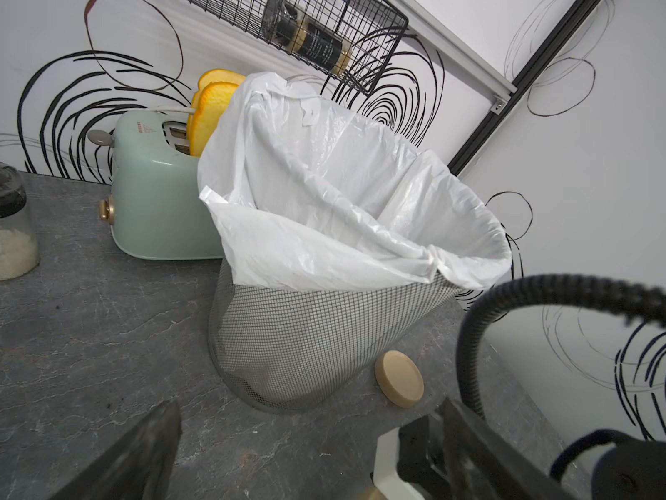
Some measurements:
Operator: How far off are the gripper fingertips from the lid near (400, 381)?
Robot: 0.408 meters
Operator: In this wrist-cam shot, is the basket near (289, 342) on the left or the right side of the fingers?
Robot: left
Operator: What forward distance along the gripper's pointing direction separates the fingertips from the basket near (289, 342)?
Robot: 0.129 meters
